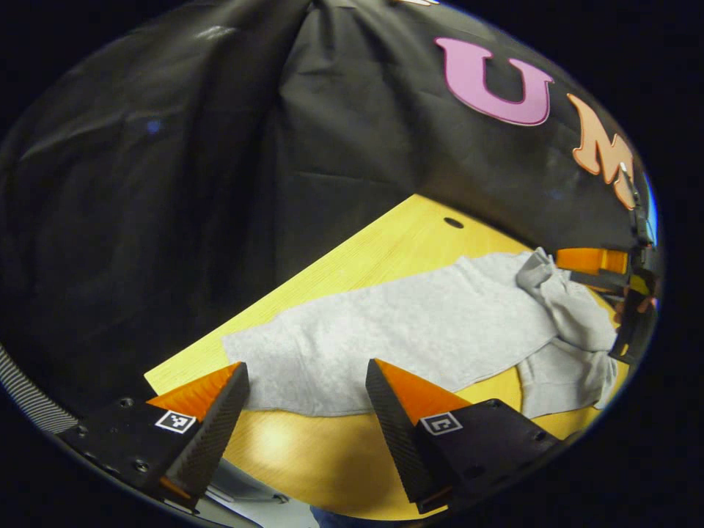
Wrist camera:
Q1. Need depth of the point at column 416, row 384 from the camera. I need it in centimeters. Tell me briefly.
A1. About 11.3cm.

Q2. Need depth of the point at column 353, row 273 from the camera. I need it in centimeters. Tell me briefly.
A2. About 31.1cm.

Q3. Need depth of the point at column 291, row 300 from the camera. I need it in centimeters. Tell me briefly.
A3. About 25.3cm.

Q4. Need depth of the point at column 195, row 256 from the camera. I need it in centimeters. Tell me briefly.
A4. About 44.5cm.

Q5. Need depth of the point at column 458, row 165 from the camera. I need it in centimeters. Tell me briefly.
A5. About 55.6cm.

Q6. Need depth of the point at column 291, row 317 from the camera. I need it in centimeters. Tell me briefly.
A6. About 22.3cm.

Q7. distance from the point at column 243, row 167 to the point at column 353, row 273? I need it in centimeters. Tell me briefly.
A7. Looks like 42.0cm.

